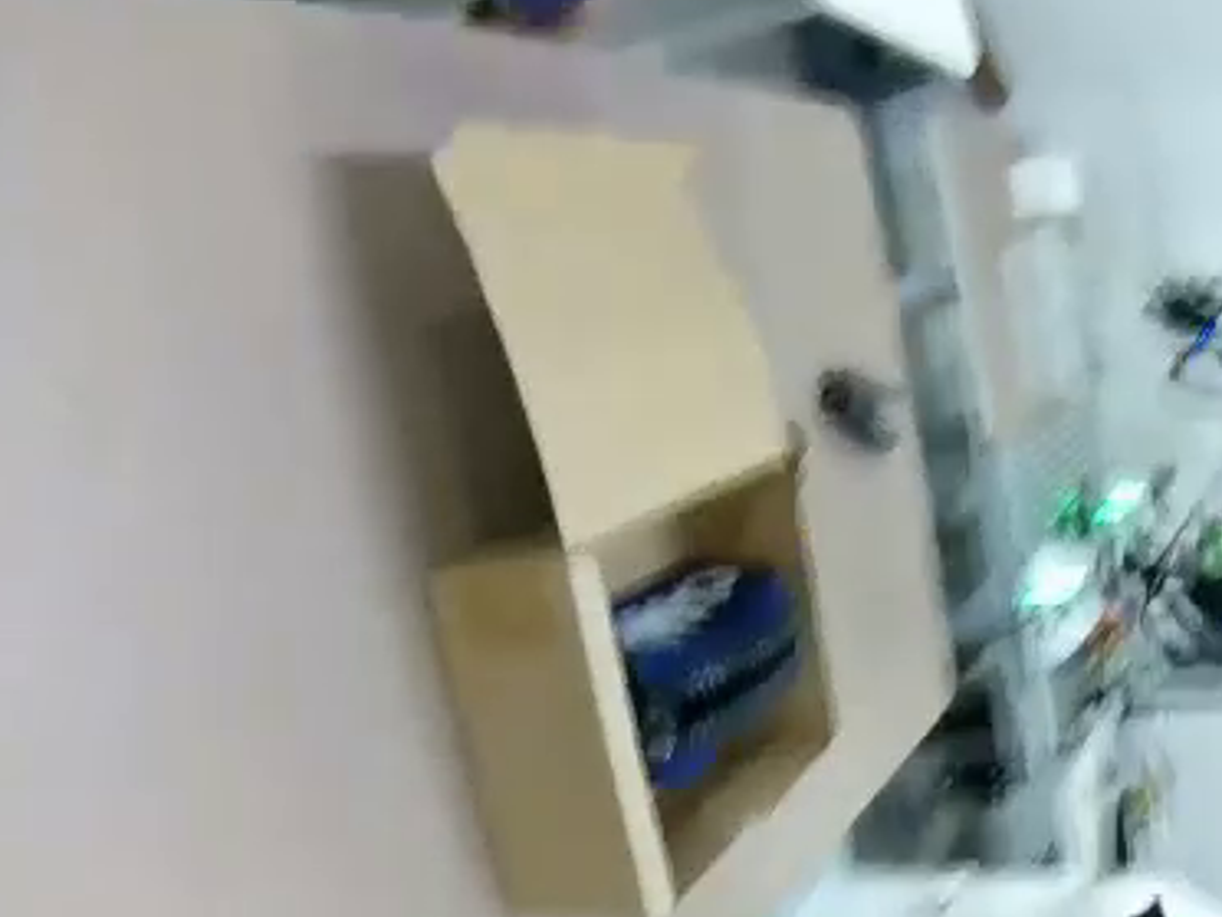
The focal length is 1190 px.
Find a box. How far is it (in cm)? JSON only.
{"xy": [619, 313], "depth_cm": 57.3}
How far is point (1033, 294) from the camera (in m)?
2.103
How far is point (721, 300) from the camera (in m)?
0.675
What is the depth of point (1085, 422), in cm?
259.7
